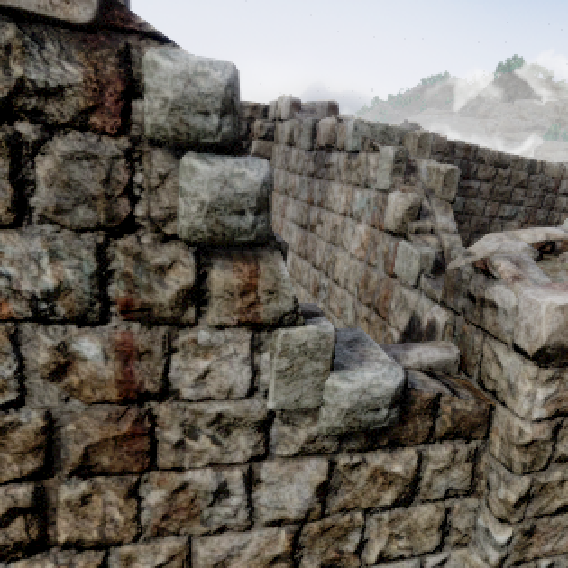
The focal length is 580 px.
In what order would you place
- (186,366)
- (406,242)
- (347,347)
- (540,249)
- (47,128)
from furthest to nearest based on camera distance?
(406,242) → (540,249) → (347,347) → (186,366) → (47,128)

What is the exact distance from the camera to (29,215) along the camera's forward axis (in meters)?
2.68

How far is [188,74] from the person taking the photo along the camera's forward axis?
8.59 feet

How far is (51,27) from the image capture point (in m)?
2.57

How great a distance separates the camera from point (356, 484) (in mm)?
3311

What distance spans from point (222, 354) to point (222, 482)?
733mm

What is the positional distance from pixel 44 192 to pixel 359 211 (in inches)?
191

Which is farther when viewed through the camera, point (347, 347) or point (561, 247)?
point (561, 247)

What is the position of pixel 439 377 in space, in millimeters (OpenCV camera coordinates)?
(1018, 616, 3628)

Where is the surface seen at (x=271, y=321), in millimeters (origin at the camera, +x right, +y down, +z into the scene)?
(-46, 200, 2979)

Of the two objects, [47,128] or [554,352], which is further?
[554,352]

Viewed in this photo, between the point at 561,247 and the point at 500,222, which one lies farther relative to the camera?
the point at 500,222

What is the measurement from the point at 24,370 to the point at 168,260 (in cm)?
79

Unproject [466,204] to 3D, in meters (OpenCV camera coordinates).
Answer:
(4.46, -1.93, 13.73)

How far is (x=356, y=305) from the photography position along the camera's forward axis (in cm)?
694

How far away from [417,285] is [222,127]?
320cm

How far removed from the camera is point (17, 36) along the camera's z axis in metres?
2.56

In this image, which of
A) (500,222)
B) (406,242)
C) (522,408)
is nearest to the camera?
(522,408)

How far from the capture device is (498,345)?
3413mm

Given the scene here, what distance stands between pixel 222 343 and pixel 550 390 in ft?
6.06

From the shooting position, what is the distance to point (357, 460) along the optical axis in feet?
10.8

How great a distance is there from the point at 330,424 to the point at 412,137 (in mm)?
4632

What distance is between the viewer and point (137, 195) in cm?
274
